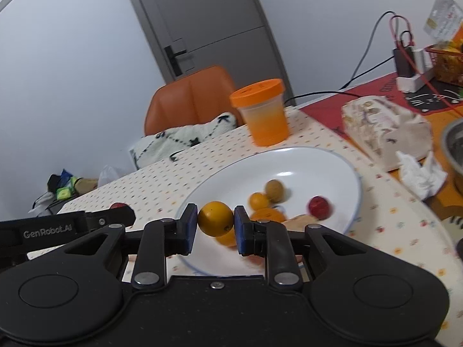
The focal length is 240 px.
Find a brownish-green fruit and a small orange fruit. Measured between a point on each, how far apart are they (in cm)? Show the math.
Brownish-green fruit: at (274, 190), depth ~ 26.4 cm
Small orange fruit: at (215, 218), depth ~ 12.4 cm
Difference in the image plane ~ 6.6 cm
Depth difference = 26.4 - 12.4 = 14.0 cm
Straight-line distance = sqrt(difference in the image plane**2 + depth difference**2) = sqrt(6.6**2 + 14.0**2) = 15.5 cm
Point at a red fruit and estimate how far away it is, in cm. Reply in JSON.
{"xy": [319, 205], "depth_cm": 21.2}
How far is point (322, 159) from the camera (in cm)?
26.1
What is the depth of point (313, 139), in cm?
37.8
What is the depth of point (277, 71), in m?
1.70
